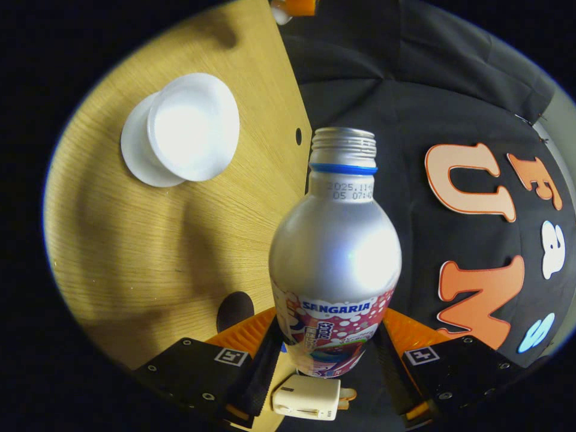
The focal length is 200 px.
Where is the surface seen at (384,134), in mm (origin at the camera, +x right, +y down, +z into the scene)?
(269, -279, 463)

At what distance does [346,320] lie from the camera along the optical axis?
0.07m

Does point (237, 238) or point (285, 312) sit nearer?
point (285, 312)

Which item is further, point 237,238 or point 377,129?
point 377,129

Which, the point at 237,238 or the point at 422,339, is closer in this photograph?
the point at 422,339

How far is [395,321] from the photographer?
9.1 centimetres

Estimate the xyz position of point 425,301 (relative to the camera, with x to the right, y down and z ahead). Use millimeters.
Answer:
(306, 228, 315)

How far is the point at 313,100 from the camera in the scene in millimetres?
537

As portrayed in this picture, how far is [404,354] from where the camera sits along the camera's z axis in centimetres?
5.4

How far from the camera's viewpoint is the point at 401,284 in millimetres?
359

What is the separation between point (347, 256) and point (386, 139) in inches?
21.25

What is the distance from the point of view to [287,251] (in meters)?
0.08

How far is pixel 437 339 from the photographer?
5.8cm

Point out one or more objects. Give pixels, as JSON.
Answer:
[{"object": "cup", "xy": [194, 126]}, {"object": "water bottle", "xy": [335, 252]}]

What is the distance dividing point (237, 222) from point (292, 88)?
429 mm

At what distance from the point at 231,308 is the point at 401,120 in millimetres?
654

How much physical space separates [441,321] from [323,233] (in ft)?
1.57

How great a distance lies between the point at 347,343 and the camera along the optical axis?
0.08m
